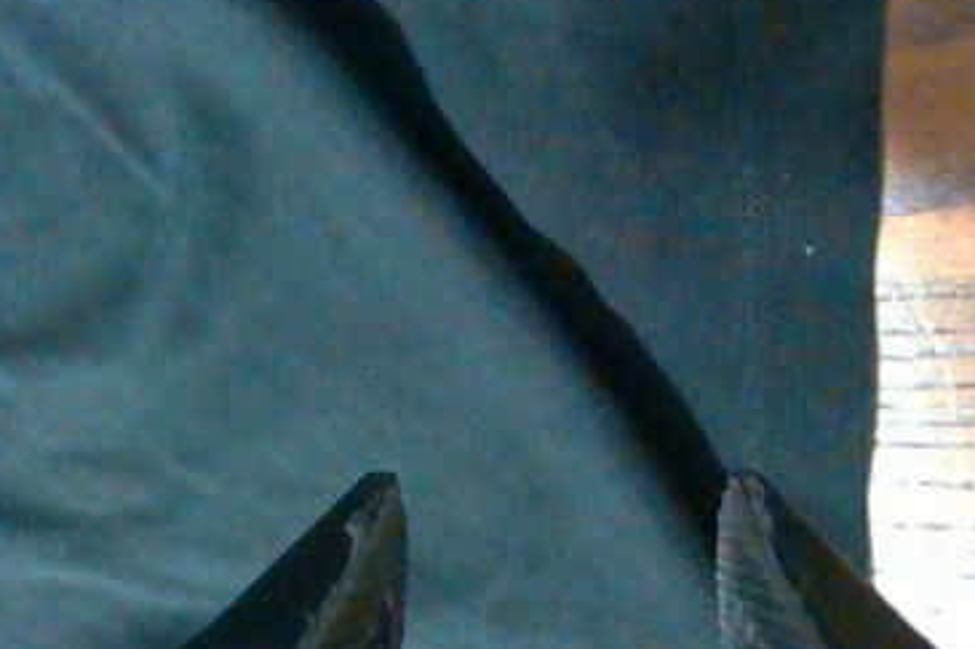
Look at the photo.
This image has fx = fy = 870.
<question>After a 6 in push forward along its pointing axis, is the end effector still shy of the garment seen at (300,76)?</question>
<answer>no</answer>
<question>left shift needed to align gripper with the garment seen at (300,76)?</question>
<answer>yes</answer>
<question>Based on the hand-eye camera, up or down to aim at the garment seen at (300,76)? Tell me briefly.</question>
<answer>Move up in the image.</answer>
